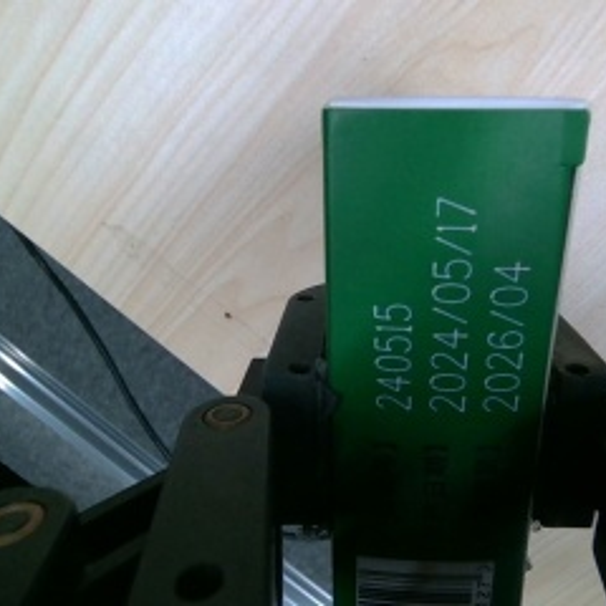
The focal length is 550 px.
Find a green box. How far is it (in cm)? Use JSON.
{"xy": [450, 170], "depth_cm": 6.7}
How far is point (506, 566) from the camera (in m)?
0.085
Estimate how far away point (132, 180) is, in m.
0.235
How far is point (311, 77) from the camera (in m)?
0.215
